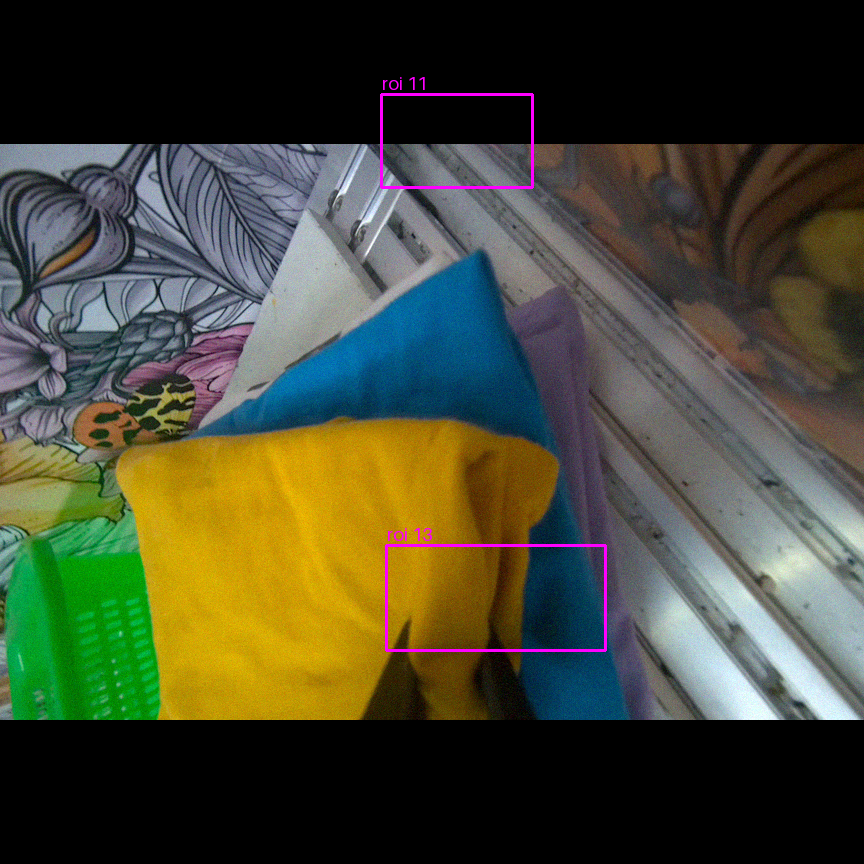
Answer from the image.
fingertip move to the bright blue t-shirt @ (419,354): left by 0.6 centimetres / up by 6.9 centimetres / forward by 2.9 centimetres
